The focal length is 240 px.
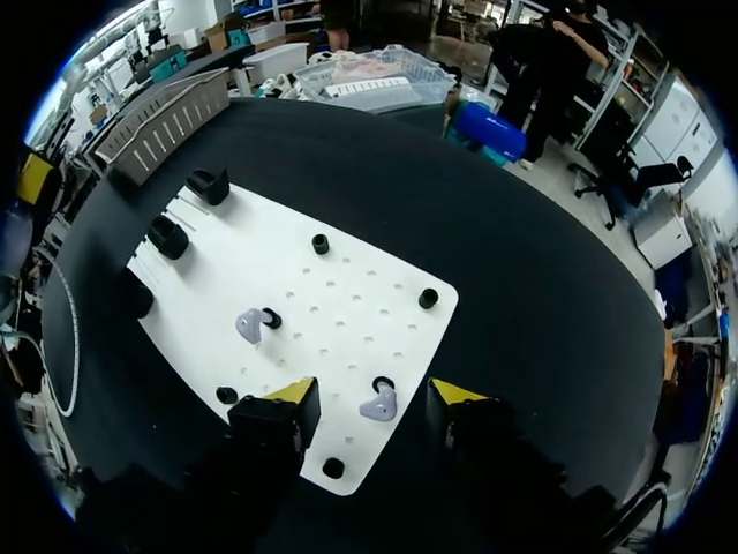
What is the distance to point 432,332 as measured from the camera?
5.88 inches

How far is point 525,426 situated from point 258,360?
19.4cm

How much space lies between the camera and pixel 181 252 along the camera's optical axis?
0.518ft

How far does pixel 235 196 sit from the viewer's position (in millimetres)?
186

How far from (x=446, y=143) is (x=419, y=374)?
0.244m

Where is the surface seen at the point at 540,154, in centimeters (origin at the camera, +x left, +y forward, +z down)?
(-117.9, 122.7, -96.4)

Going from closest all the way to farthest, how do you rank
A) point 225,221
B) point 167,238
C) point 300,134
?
point 167,238 < point 225,221 < point 300,134

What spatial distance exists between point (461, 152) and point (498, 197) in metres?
0.071

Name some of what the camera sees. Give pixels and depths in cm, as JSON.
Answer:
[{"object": "lavender earbud", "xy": [378, 406], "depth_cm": 10.4}]

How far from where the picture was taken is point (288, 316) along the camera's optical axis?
0.150 meters

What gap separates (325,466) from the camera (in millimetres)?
110

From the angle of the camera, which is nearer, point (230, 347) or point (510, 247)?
point (230, 347)

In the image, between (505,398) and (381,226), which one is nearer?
(505,398)

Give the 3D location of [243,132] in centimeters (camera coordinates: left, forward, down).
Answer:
(17.4, 24.1, -21.1)

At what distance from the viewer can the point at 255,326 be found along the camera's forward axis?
117mm

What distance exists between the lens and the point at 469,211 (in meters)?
0.196

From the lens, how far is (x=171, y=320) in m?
0.144

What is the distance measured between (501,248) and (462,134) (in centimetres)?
106.1
